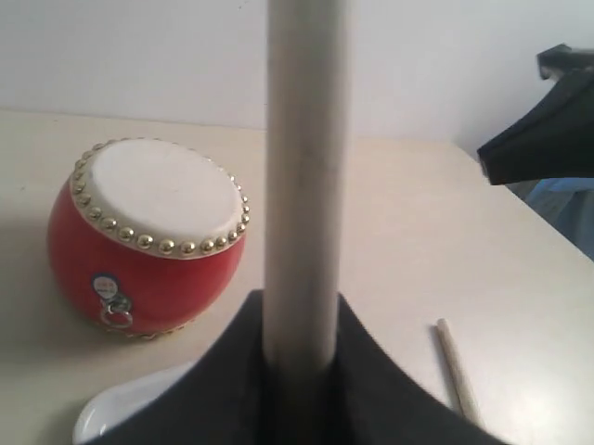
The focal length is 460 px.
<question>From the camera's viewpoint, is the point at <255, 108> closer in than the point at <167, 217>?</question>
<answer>Nope.</answer>
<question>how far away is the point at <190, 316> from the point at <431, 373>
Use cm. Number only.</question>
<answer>25.3</answer>
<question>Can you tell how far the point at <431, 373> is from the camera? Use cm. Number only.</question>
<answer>46.1</answer>
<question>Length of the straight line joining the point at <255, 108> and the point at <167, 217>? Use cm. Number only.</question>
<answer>39.1</answer>
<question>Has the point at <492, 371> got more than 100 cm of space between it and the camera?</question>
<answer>Nope.</answer>
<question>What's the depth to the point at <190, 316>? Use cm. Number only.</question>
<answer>36.4</answer>
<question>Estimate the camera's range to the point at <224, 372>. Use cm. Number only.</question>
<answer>7.8</answer>
